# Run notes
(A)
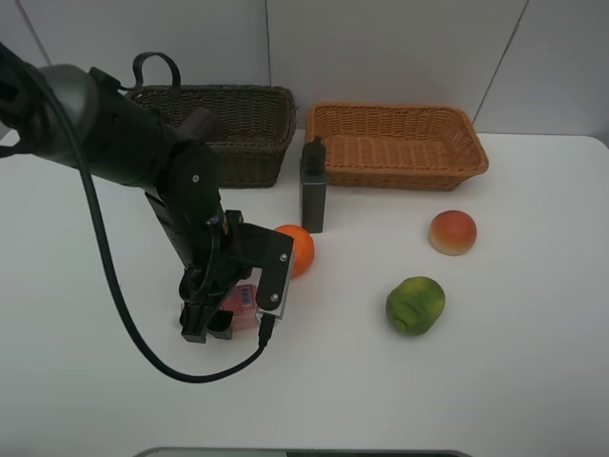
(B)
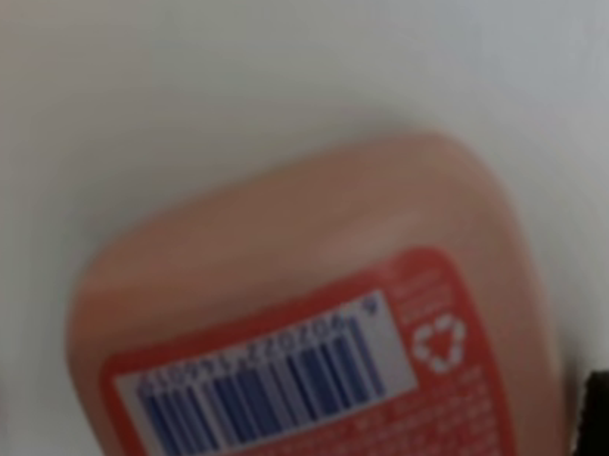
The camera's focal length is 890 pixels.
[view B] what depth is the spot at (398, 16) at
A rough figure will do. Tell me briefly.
The spot at (398, 16) appears at a camera distance of 117mm.
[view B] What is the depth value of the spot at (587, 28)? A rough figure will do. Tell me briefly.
Looking through the camera, the spot at (587, 28) is about 118mm away.
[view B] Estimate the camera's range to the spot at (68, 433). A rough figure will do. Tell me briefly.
The camera is separated from the spot at (68, 433) by 139mm.
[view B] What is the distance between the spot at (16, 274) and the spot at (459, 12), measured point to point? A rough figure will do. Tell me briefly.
As the crow flies, the spot at (16, 274) to the spot at (459, 12) is 72mm.
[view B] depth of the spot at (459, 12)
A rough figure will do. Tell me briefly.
The spot at (459, 12) has a depth from the camera of 117mm.
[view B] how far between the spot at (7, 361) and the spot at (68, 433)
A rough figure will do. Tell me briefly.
Straight-line distance, the spot at (7, 361) to the spot at (68, 433): 15mm.
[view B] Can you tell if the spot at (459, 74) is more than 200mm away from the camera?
no
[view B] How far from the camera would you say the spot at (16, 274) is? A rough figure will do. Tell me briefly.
Along the camera's viewing axis, the spot at (16, 274) is 130mm out.
